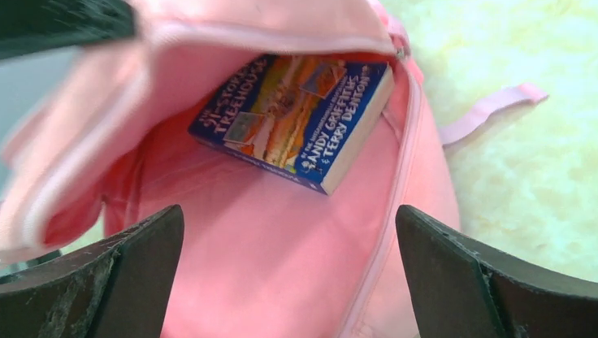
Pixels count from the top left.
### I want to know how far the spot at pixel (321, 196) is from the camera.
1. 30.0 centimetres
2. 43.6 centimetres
1

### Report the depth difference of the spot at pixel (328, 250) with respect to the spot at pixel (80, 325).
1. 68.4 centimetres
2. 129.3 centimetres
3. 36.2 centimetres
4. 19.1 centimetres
4

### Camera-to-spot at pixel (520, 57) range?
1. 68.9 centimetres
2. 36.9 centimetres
2

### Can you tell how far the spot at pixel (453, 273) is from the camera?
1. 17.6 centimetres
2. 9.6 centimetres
2

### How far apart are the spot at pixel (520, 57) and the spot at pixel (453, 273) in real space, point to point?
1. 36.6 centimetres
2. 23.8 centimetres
1

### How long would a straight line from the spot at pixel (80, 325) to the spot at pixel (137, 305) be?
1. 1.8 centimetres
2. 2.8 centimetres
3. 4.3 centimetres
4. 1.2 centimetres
2

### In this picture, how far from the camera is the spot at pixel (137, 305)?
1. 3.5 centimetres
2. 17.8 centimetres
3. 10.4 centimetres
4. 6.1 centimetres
3

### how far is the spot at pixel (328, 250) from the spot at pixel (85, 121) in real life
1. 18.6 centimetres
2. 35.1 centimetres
1

